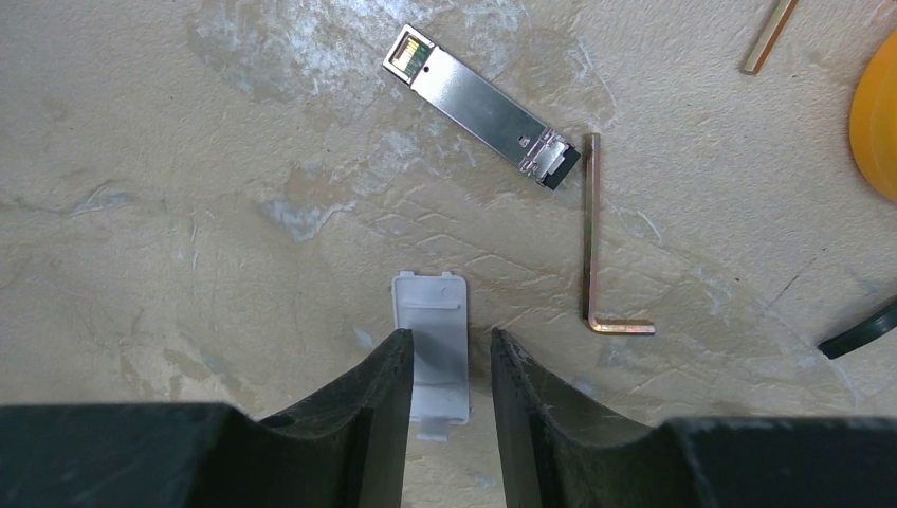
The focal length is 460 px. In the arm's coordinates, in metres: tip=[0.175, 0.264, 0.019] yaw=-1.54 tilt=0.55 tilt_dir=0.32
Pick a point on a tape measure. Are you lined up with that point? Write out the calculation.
Tape measure: at (873, 111)
Spot straight below the gripper: (453, 335)
Gap right in the image ≈ 0.103 m
Gap up in the image ≈ 0.071 m
Image right, in the arm's axes = (cos(yaw), sin(yaw)) = (cos(-1.54), sin(-1.54)) = (0.031, -1.000)
Image up, in the arm's axes = (-sin(yaw), cos(yaw)) = (1.000, 0.031)
Move = gap right × image right + gap up × image up = 0.103 × (0.031, -1.000) + 0.071 × (1.000, 0.031) = (0.074, -0.101) m
New position = tip + move = (0.175, 0.264) + (0.074, -0.101) = (0.249, 0.163) m
Distance to move = √(0.074² + (-0.101)²) = 0.125 m
Lined up (within 0.02 m)? 0.125 ≥ 0.02, so no
